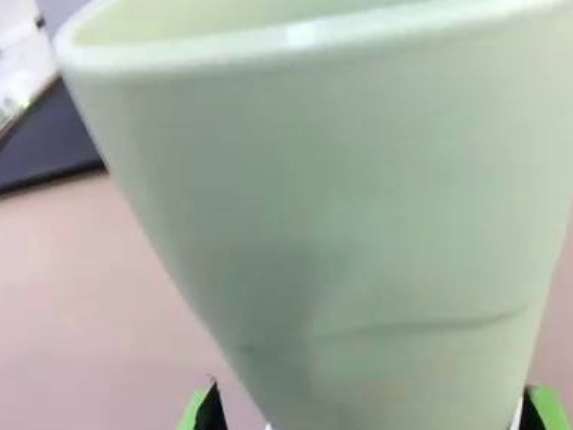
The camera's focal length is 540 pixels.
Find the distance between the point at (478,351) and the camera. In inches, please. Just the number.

3.3

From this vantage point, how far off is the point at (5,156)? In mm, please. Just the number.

473

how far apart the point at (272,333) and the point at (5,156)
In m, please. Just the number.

0.482

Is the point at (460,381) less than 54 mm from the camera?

no

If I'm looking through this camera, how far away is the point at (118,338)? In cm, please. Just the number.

25.0

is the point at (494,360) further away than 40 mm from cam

yes

